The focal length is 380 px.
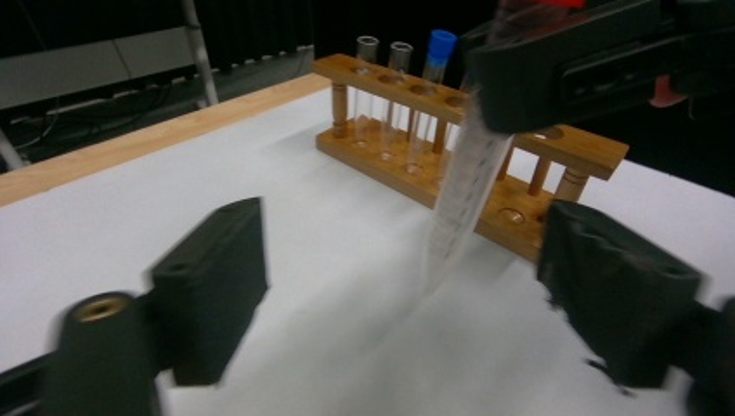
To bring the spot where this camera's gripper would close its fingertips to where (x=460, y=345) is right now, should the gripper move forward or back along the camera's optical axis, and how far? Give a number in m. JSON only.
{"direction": "forward", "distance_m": 0.099}

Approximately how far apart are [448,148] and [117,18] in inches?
70.64

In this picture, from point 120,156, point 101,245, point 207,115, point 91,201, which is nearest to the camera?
point 101,245

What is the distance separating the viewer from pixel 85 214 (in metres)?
0.289

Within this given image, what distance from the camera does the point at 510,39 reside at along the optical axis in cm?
9.0

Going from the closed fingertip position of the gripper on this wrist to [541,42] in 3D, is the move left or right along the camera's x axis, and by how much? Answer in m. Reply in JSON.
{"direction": "right", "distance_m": 0.028}

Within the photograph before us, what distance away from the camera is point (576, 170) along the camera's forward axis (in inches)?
8.66

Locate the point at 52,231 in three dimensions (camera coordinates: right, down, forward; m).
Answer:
(-0.230, 0.017, 0.274)

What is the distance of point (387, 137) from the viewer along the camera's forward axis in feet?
1.137

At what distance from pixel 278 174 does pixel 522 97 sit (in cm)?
27.5

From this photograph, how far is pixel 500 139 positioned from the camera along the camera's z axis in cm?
10.3

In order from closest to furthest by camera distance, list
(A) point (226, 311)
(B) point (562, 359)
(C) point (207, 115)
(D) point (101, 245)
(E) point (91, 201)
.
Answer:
(A) point (226, 311) < (B) point (562, 359) < (D) point (101, 245) < (E) point (91, 201) < (C) point (207, 115)

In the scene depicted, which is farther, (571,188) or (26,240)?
(26,240)

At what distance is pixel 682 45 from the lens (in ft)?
0.249

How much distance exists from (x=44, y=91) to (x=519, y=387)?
172.5cm

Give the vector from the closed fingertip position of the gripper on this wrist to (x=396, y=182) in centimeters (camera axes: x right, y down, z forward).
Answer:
(1.5, -2.8, 20.6)

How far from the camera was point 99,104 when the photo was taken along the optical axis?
177.8 centimetres

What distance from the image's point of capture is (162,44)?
1498 millimetres

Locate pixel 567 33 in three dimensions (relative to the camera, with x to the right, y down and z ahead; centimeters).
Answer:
(4.4, -3.8, 8.1)

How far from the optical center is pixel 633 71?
0.083 m

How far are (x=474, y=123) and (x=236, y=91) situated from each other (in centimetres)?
207.4

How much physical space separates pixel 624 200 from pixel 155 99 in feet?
6.744

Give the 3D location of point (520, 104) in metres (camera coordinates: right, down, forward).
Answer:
(0.037, -0.025, 0.089)

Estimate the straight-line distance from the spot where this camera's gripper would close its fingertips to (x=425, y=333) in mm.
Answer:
126

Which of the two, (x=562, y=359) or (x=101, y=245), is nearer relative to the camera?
(x=562, y=359)

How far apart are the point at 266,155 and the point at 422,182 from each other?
6.13 inches

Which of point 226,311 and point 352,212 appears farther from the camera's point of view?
point 352,212
